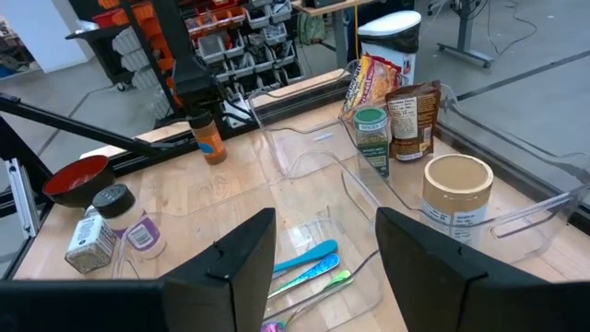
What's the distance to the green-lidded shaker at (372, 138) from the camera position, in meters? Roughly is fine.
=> 0.40 m
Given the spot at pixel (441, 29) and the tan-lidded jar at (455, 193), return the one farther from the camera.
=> The spot at pixel (441, 29)
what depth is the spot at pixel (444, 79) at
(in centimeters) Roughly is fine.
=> 254 cm
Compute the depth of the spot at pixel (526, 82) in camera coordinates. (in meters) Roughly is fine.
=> 2.23 m
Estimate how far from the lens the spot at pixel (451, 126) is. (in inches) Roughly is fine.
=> 20 in
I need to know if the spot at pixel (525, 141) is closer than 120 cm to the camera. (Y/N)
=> N
